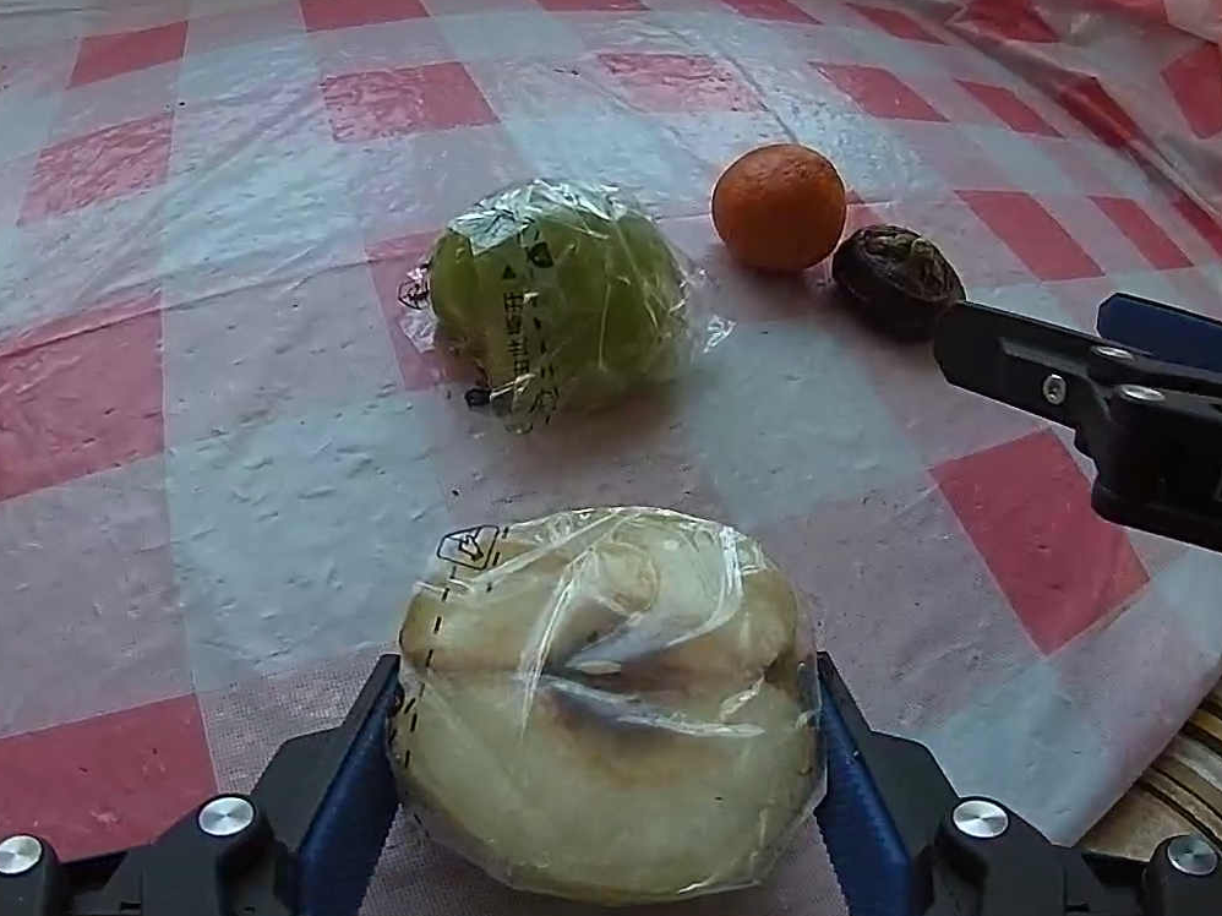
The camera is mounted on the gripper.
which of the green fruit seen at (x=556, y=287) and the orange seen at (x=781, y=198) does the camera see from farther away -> orange
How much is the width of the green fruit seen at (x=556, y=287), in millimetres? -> 53
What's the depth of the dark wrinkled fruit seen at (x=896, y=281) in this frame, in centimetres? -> 19.2
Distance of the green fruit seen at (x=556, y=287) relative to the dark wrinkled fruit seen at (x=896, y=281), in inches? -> 4.0
